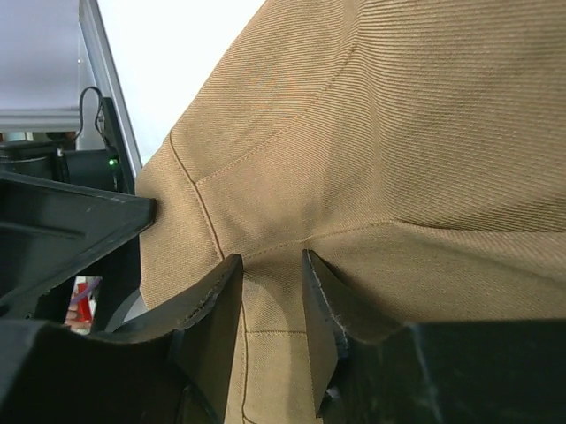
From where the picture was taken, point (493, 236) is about 0.084 m away.
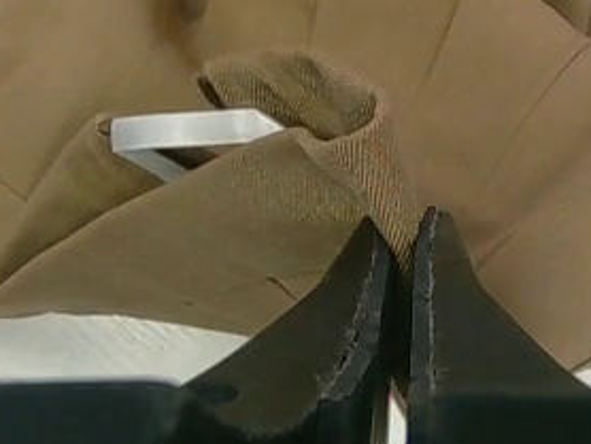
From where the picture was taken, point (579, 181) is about 0.260 m away.
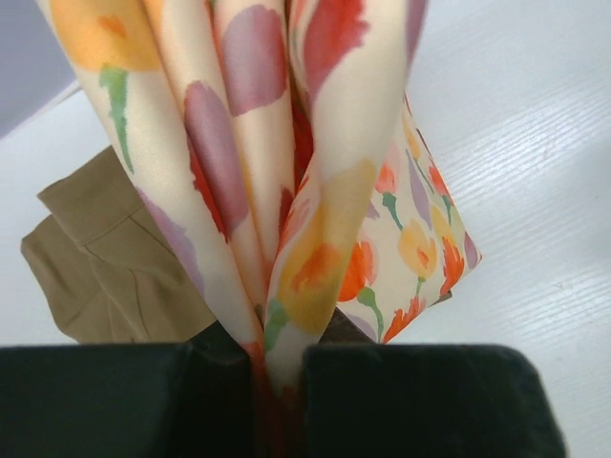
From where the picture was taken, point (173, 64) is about 0.073 m away.
